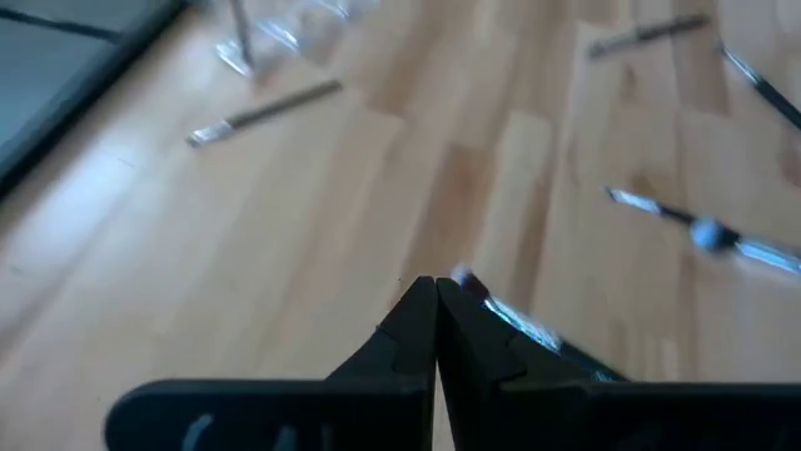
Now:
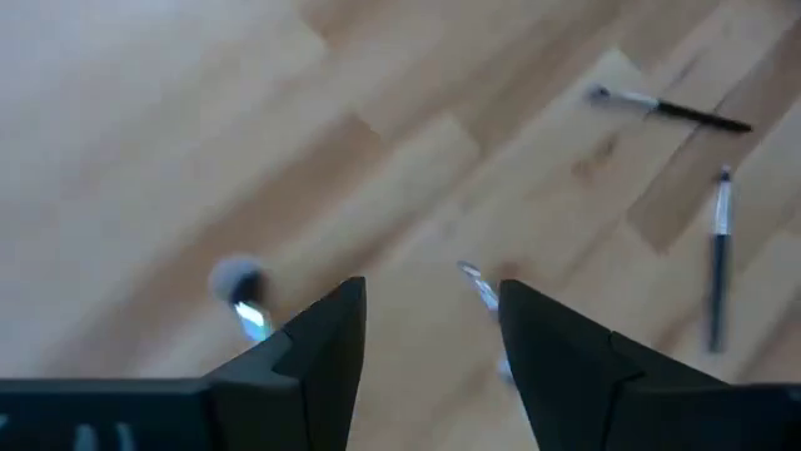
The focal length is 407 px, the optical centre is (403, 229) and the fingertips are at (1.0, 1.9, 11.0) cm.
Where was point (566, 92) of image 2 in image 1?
[574, 60]
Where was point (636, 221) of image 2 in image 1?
[691, 103]
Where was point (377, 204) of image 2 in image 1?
[515, 188]
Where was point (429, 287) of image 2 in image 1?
[597, 220]
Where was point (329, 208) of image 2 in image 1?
[485, 208]
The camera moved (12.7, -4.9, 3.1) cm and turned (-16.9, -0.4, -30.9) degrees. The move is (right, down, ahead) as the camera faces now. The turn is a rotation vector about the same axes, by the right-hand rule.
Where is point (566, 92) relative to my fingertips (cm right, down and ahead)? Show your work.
Match in image 1: (574, 60)
Lens distortion: small
Corrected for the turn = (574, 60) rotated by (16.9, 0.4, 30.9) degrees = (708, 42)
Disparity in x = 708 - 566 = 142 px
Pixels from centre = 708 - 403 = 305 px
Depth = (focal length · move right - pixels from centre · move ahead) / disparity = (407 · 12.7 - 305 · 3.1) / 142 = (5168.9 - 945.5) / 142 = 4223.4 / 142 = 29.7 cm
Right of the camera = (x - centre x) · depth / focal length = (566 - 403) · 29.7 / 407 = 11.9 cm
Down from the camera = (y - centre y) · depth / focal length = (92 - 229) · 29.7 / 407 = -10.0 cm
Offset = (right, down, depth) - fingertips = (11.9, -10.0, 29.7) - (1.0, 1.9, 11.0) = (10.9, -11.9, 18.7) cm
Is that point where the fingertips would close? no
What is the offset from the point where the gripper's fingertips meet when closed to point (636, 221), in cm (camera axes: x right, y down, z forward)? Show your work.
Match in image 1: (691, 103)
Lens distortion: small
Corrected for the turn = (691, 103) rotated by (16.9, 0.4, 30.9) degrees = (777, 154)
Disparity in x = 777 - 636 = 141 px
Pixels from centre = 777 - 403 = 374 px
Depth = (focal length · move right - pixels from centre · move ahead) / disparity = (407 · 12.7 - 374 · 3.1) / 141 = (5168.9 - 1159.4) / 141 = 4009.5 / 141 = 28.4 cm
Right of the camera = (x - centre x) · depth / focal length = (636 - 403) · 28.4 / 407 = 16.3 cm
Down from the camera = (y - centre y) · depth / focal length = (221 - 229) · 28.4 / 407 = -0.6 cm
Offset = (right, down, depth) - fingertips = (16.3, -0.6, 28.4) - (1.0, 1.9, 11.0) = (15.3, -2.5, 17.4) cm
Is that point where the fingertips would close? no
